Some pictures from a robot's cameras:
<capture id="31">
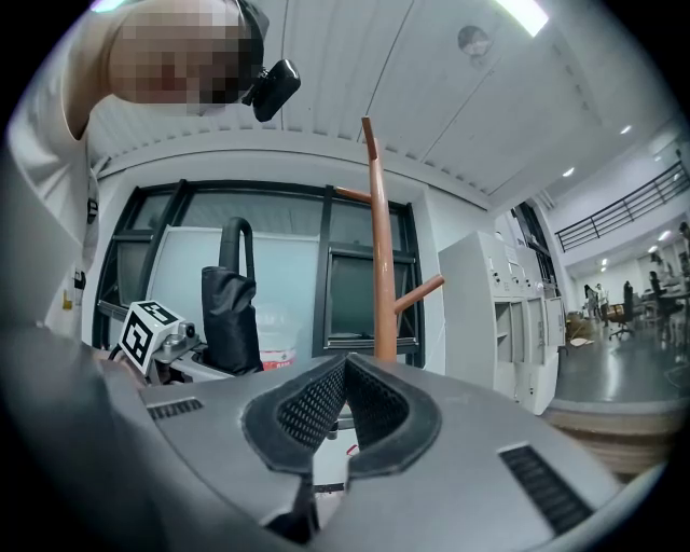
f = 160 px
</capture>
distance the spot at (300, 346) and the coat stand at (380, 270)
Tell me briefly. 1.24 m or so.
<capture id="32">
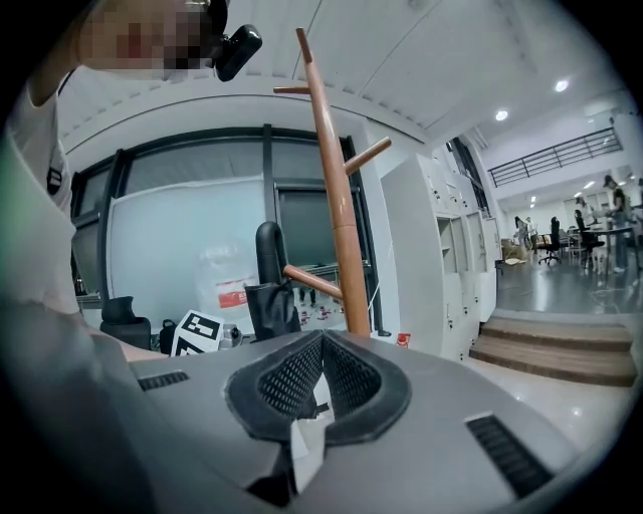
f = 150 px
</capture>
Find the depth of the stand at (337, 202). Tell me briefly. Looks like 0.19 m.
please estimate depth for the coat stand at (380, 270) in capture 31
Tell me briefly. Depth: 0.26 m.
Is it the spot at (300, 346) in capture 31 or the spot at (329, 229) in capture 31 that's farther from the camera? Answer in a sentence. The spot at (329, 229) in capture 31 is the farther one.
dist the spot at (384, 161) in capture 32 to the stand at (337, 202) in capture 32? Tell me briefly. Roughly 1.59 m in a straight line.
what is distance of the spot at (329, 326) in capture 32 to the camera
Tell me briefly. 1.33 m from the camera.
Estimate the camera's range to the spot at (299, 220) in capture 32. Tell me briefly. Looks like 1.37 m.
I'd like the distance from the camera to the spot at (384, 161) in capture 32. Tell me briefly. Looks like 1.36 m.
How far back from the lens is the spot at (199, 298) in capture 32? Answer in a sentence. The spot at (199, 298) in capture 32 sits about 0.52 m away.
